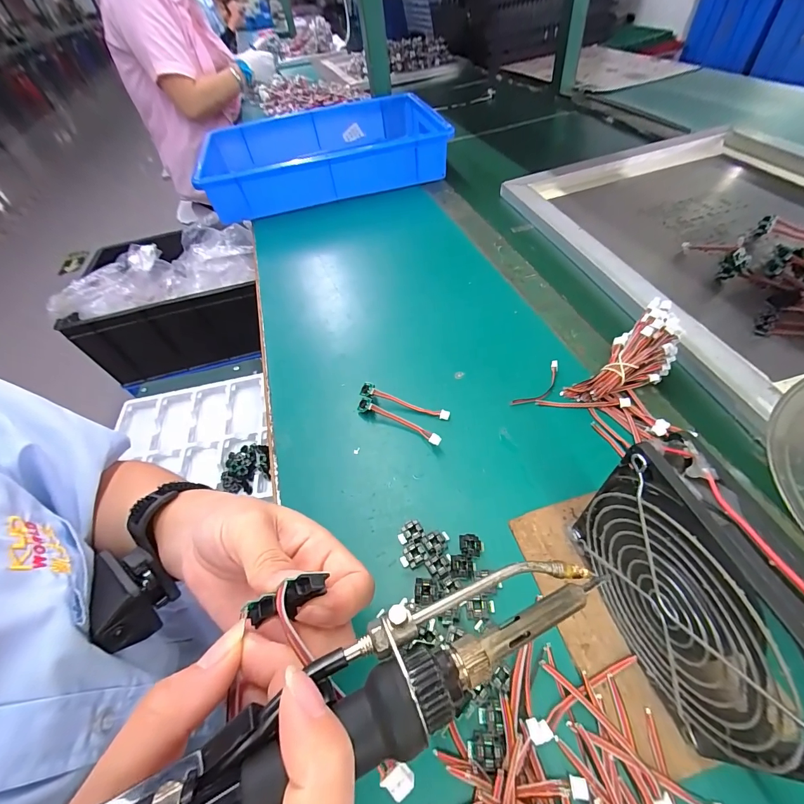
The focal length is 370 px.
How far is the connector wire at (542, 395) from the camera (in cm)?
34.2
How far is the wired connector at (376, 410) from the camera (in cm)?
32.8
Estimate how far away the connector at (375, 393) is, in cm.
34.0
